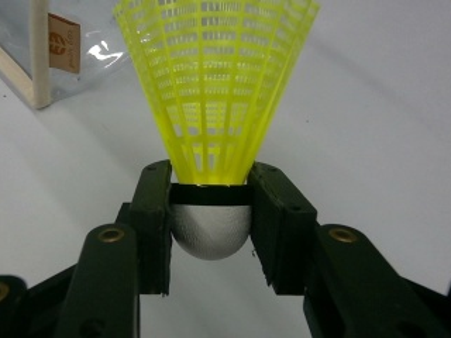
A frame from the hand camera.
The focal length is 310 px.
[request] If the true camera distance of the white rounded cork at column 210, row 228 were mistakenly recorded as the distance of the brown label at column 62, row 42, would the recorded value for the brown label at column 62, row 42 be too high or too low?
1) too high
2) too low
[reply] 2
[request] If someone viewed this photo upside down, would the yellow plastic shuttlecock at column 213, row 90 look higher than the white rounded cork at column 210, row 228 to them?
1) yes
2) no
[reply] 2
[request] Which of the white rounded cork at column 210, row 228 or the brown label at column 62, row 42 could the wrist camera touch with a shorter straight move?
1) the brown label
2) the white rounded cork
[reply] 2
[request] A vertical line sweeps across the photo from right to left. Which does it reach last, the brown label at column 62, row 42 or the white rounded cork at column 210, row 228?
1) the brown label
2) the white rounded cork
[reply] 1
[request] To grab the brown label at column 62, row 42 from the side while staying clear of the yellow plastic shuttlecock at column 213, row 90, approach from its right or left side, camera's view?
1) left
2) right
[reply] 1
